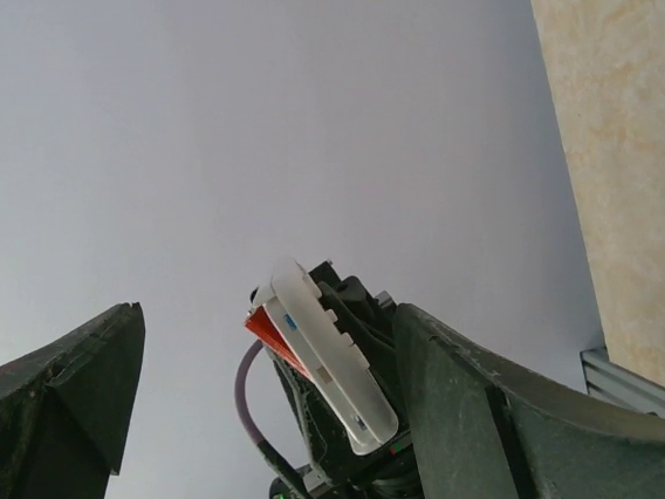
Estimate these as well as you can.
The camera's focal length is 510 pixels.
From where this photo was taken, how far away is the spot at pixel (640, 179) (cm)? Roughly 51.8 centimeters
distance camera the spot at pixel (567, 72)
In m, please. Roughly 0.592 meters
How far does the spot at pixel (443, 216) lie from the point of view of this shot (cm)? Roughly 70.2 centimeters
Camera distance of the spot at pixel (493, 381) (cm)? Roughly 9.0 centimeters
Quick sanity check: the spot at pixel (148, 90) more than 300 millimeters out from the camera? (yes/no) Yes
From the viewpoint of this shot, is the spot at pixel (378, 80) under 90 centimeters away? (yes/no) Yes
